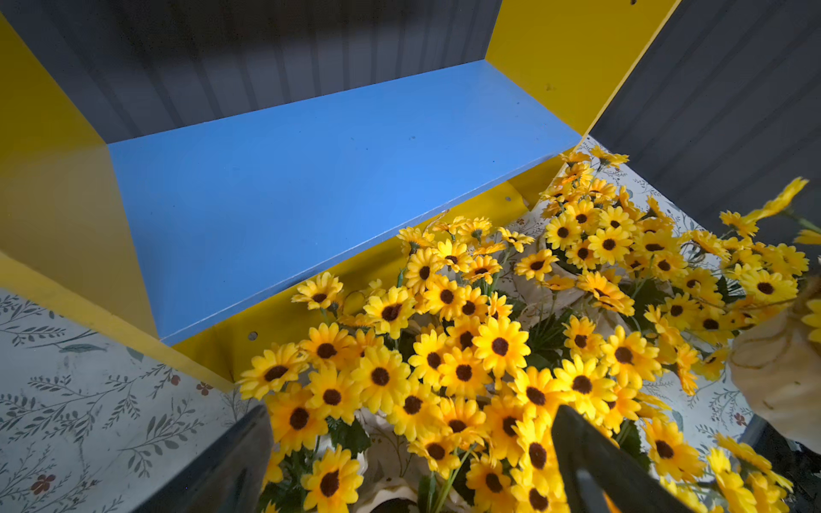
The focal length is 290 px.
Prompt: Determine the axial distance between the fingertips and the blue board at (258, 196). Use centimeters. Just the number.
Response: 18.9

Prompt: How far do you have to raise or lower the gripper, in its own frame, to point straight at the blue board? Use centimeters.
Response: 1.7 up

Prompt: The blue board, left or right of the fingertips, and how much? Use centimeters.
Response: 13.6 to the left

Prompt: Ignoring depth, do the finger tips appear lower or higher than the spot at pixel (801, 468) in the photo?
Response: higher

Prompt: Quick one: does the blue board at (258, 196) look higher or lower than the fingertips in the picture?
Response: higher

